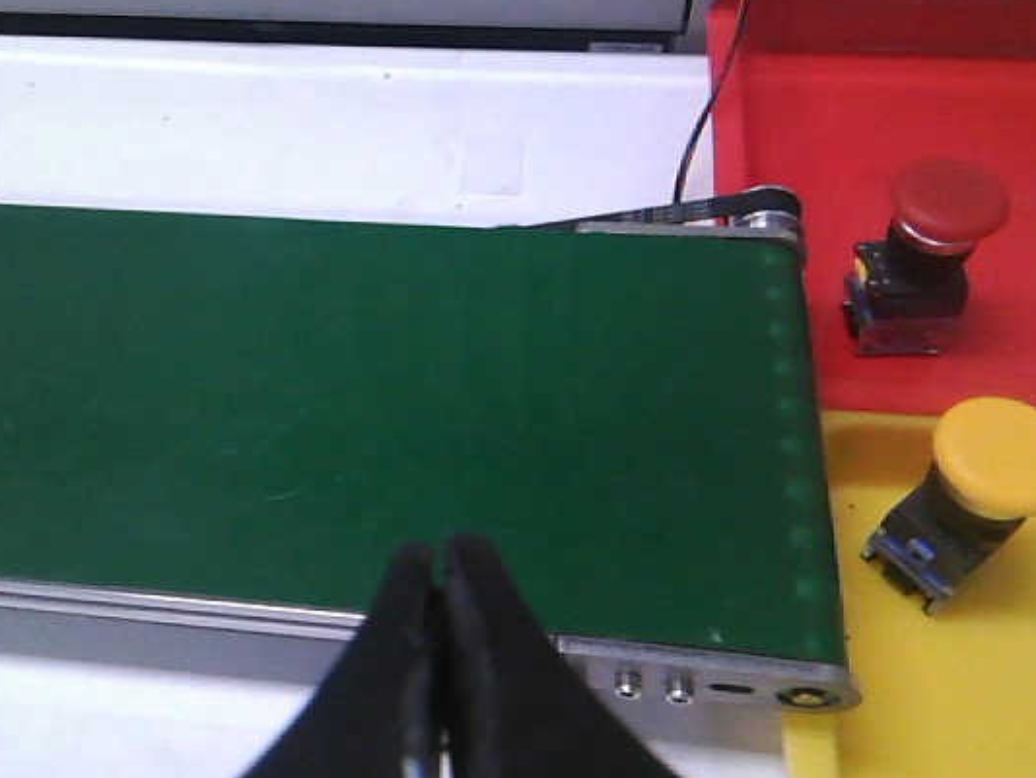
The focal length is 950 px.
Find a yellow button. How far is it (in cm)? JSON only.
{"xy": [984, 475], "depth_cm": 27.3}
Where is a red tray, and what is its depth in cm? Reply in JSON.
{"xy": [867, 69], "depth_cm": 48.4}
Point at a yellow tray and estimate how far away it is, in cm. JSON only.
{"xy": [965, 730], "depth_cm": 30.3}
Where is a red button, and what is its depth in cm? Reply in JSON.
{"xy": [935, 224], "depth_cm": 32.7}
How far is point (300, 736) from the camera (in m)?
0.074
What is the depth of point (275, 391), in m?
0.317
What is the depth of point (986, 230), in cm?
32.5
